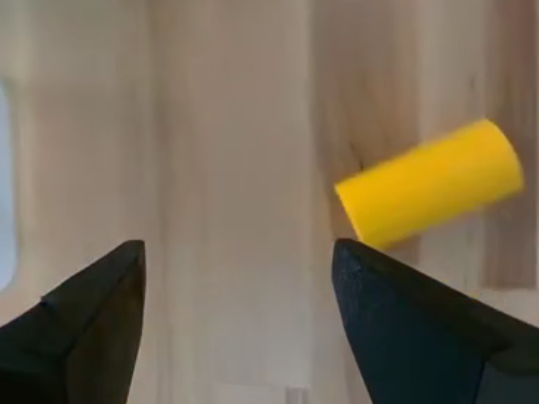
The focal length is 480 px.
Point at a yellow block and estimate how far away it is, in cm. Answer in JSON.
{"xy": [457, 171], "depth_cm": 16.8}
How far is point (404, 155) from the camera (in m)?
0.181
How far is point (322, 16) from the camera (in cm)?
20.0
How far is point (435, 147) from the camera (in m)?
0.175
